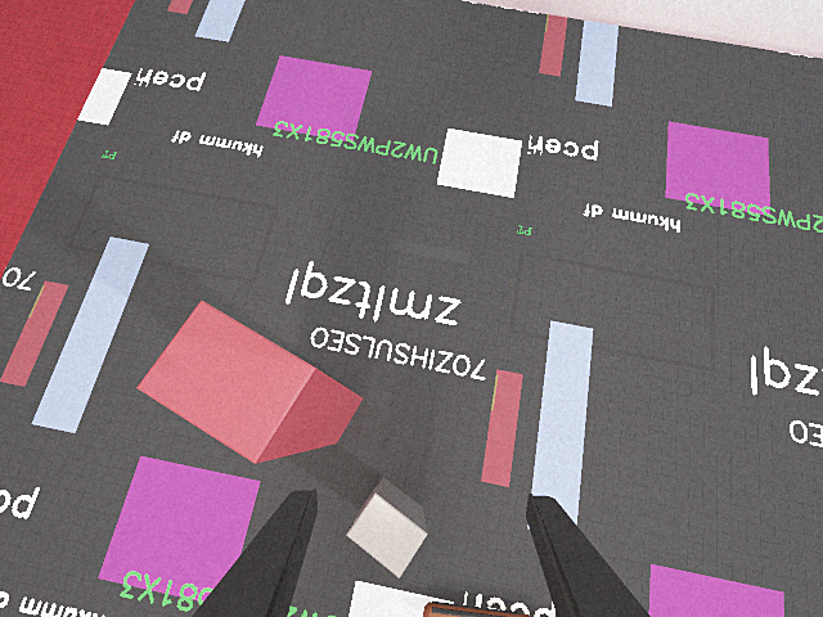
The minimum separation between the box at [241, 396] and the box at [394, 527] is 4 cm.
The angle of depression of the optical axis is 75°.
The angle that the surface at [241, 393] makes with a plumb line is 90°.
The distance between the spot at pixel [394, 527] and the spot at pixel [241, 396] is 13 cm.
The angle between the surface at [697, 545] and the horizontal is 0°.
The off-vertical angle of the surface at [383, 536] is 90°.
